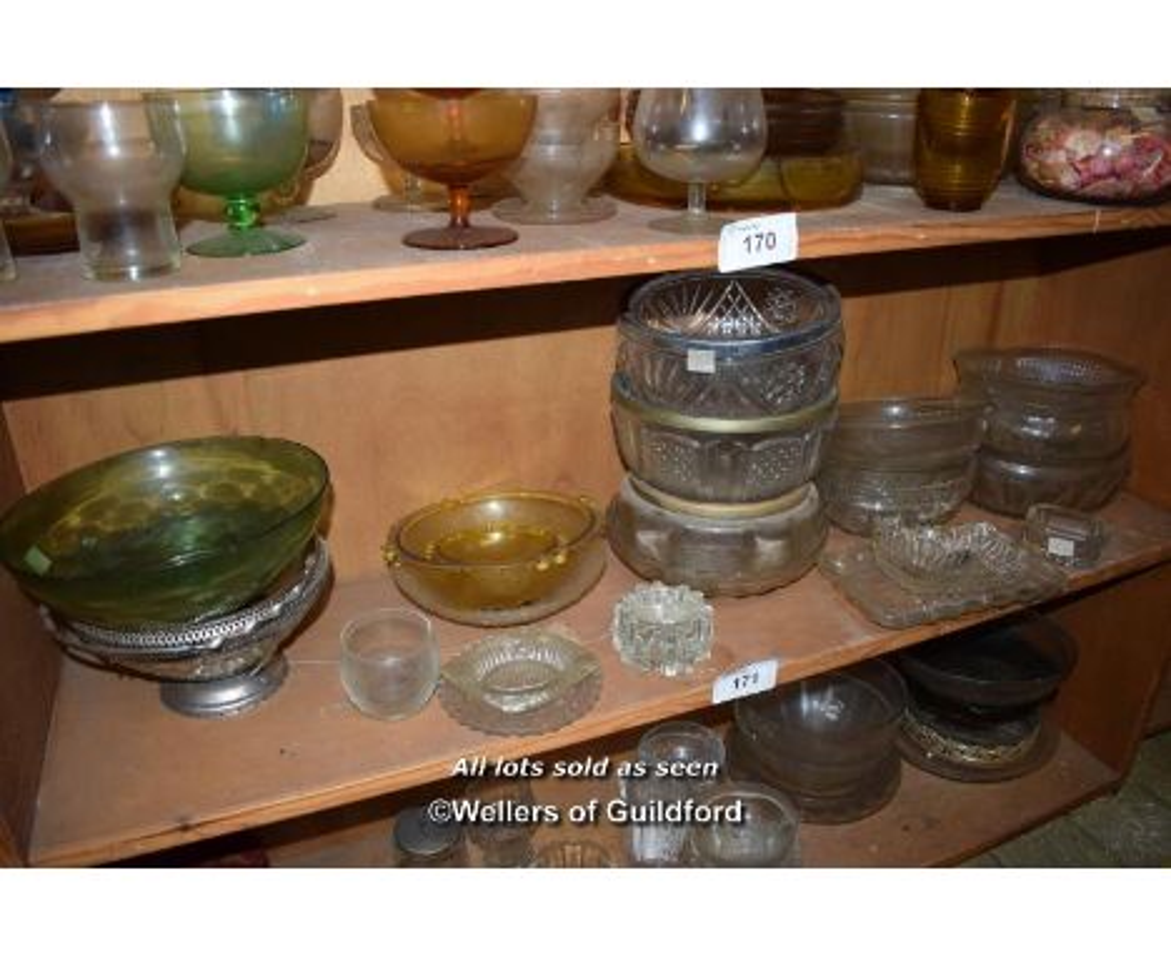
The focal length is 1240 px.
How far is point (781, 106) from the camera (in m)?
1.056
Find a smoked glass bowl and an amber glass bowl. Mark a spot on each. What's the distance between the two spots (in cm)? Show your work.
Smoked glass bowl: pixel (731, 344), depth ≈ 106.7 cm
Amber glass bowl: pixel (499, 556), depth ≈ 118.6 cm
Difference across the image ≈ 28.2 cm
Depth difference = 118.6 − 106.7 = 11.9 cm
Distance = √(difference across the image² + depth difference²) = √(28.2² + 11.9²) = 30.6 cm
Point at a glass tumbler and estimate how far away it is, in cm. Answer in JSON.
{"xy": [116, 181], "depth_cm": 87.1}
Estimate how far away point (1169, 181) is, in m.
1.111
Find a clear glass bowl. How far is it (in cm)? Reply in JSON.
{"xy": [716, 539], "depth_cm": 115.3}
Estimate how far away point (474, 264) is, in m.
0.906
